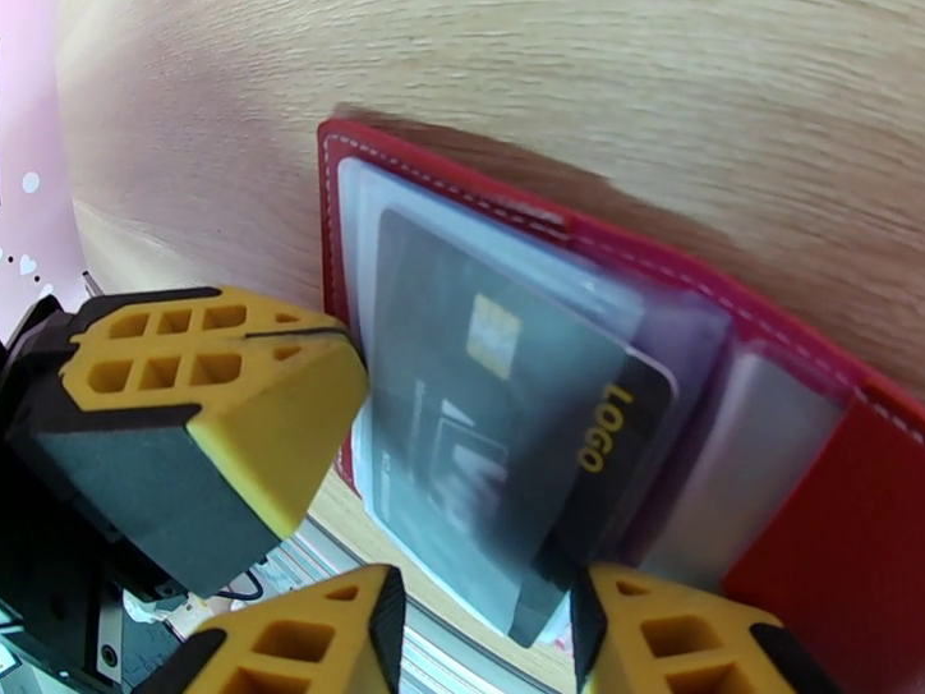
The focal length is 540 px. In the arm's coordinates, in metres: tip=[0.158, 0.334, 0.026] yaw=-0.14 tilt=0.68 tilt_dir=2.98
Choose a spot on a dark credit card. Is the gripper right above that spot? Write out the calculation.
Dark credit card: at (488, 428)
Spot straight below the gripper: (523, 556)
Offset right in the picture ≈ -0.010 m
Offset up in the picture ≈ 0.027 m
Picture right, in the arm's axes = (cos(yaw), sin(yaw)) = (cos(-0.14), sin(-0.14)) = (0.990, -0.140)
Picture up, in the arm's axes = (-sin(yaw), cos(yaw)) = (0.140, 0.990)
Move = offset right × picture right + offset up × picture up = -0.010 × (0.990, -0.140) + 0.027 × (0.140, 0.990) = (-0.006, 0.028) m
New position = tip + move = (0.158, 0.334) + (-0.006, 0.028) = (0.152, 0.362) m
Distance to move = √((-0.006)² + 0.028²) = 0.029 m
Lined up (within 0.02 m)? 0.029 ≥ 0.02, so no
